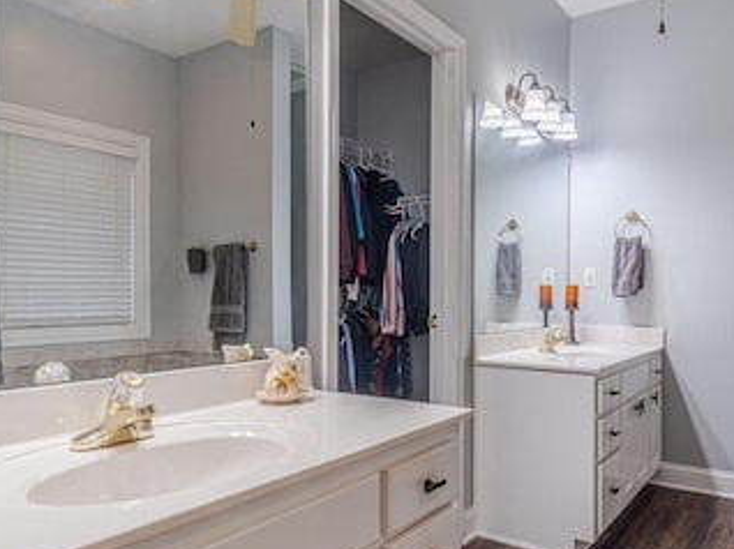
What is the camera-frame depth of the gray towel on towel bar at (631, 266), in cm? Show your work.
Edges: (629, 235), (627, 297)
Actual size parallel to the image plane ≈ 34.2 cm
Size in pixels = sqrt((629 - 627)^2 + (297 - 235)^2) = 62 px
Focal length ≈ 580 px
Depth = focal length * actual size / size in pixels = 580 * 34.2 / 62 = 319.9 cm
